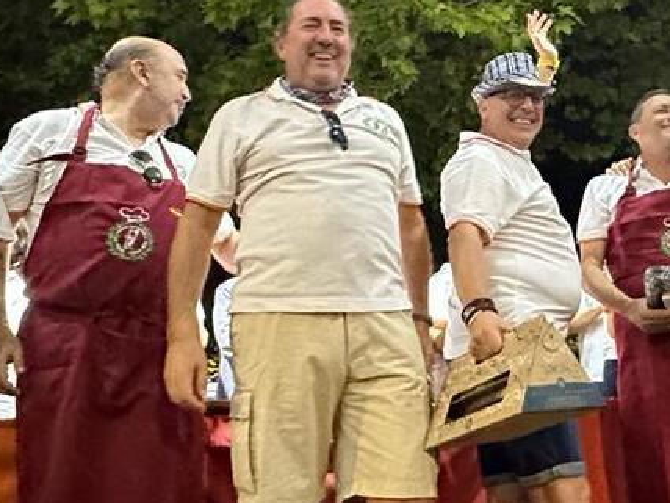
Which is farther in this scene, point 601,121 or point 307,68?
point 601,121

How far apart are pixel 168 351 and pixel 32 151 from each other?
795 mm

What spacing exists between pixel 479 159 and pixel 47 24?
278 inches

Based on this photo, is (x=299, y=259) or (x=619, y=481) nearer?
(x=299, y=259)

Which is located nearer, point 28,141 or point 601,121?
point 28,141

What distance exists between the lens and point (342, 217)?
2.84 meters

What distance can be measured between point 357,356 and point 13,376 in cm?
134

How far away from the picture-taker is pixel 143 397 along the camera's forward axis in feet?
10.1

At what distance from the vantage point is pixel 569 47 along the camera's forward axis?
1112 centimetres

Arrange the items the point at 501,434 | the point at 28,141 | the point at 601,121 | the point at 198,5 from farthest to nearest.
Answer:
the point at 601,121 → the point at 198,5 → the point at 28,141 → the point at 501,434

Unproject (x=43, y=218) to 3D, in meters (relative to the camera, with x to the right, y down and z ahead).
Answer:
(-0.83, -0.10, 3.17)

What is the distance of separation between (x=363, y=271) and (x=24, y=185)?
1.11m

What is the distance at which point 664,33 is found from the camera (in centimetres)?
1048

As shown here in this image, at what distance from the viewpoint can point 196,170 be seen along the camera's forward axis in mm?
2939

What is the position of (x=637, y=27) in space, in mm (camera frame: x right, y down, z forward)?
(3108, -2300, 10535)

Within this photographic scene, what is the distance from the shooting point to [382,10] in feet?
26.0

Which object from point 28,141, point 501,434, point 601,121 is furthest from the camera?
point 601,121

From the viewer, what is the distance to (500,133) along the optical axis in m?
3.42

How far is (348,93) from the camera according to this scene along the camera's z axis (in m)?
3.09

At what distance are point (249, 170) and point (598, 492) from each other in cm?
166

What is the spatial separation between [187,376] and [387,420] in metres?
0.53

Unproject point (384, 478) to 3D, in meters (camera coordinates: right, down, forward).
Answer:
(0.13, 0.58, 2.74)

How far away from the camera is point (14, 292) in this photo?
470cm
